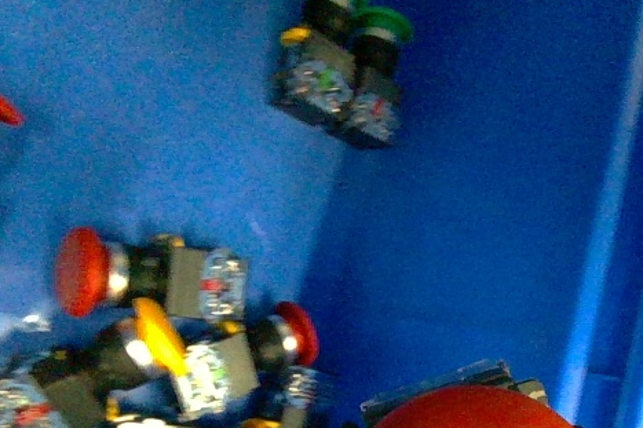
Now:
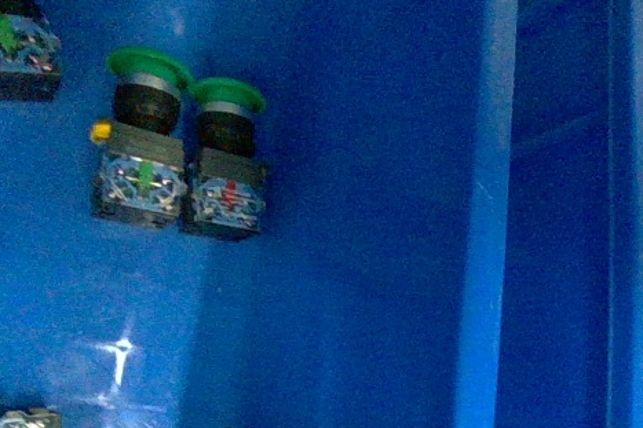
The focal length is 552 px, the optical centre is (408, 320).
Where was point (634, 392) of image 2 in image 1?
out of view
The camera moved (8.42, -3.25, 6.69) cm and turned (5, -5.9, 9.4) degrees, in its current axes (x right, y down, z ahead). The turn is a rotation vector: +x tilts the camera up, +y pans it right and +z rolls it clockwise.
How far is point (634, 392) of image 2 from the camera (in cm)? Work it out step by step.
In image 1: out of view, so can't triangulate
Estimated depth: about 23.3 cm
